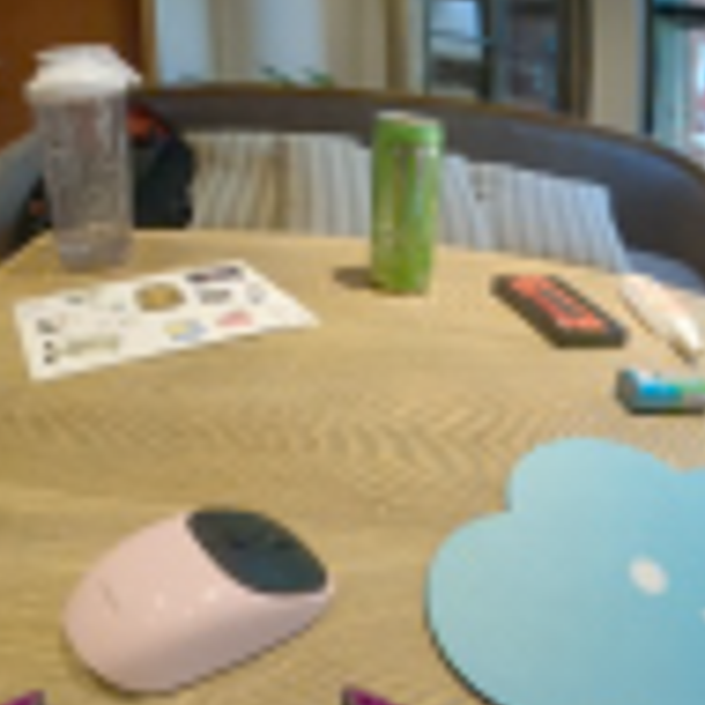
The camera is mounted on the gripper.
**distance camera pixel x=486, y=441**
37.4 cm

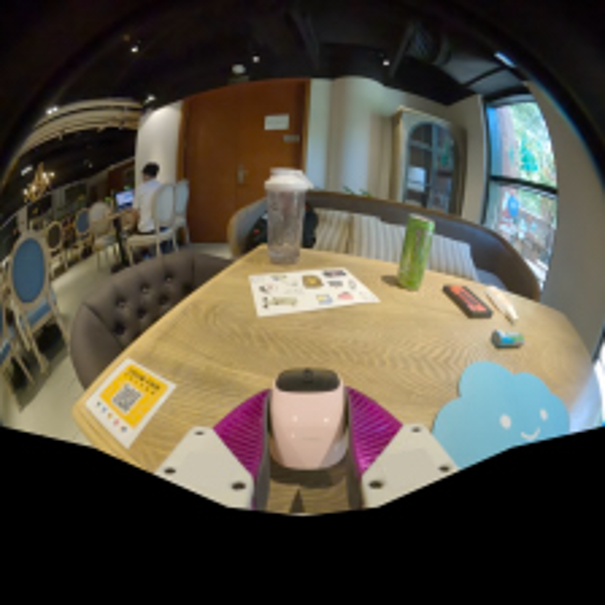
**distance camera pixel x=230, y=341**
30.3 cm

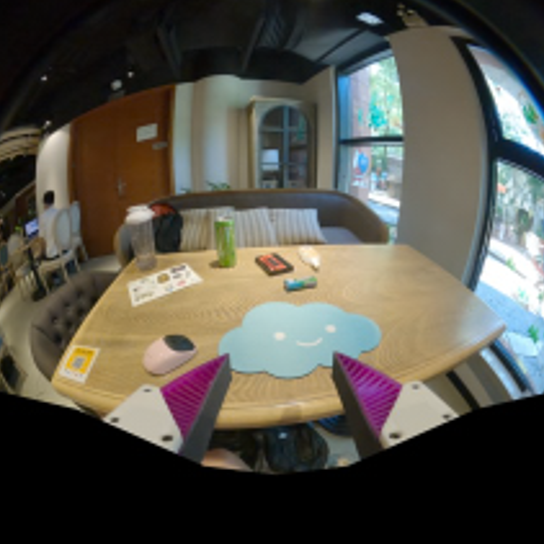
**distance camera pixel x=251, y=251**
81.2 cm

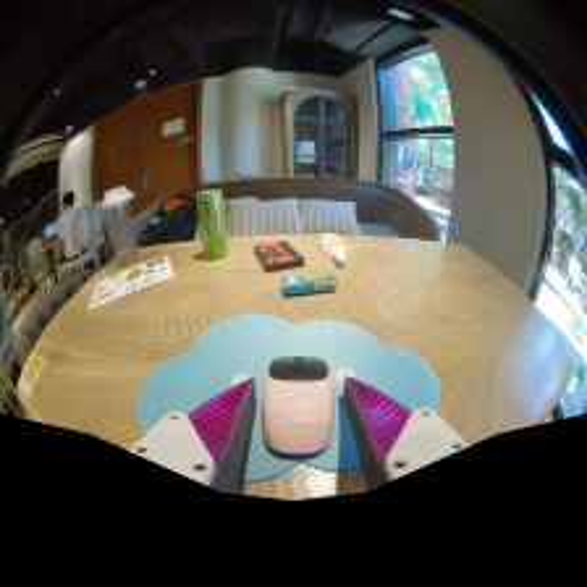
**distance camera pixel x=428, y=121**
121.7 cm

